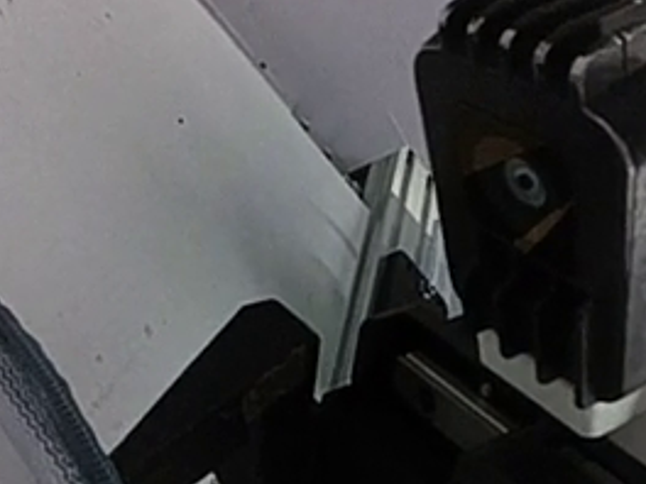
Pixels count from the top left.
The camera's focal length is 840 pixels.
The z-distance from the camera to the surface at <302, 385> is 167 millimeters.
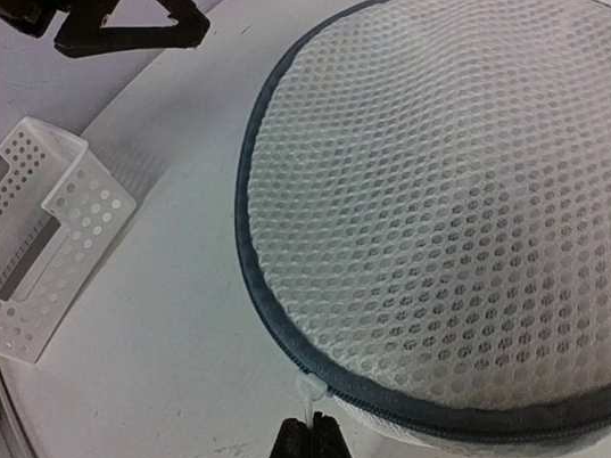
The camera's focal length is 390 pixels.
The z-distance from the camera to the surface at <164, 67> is 517 millimeters.
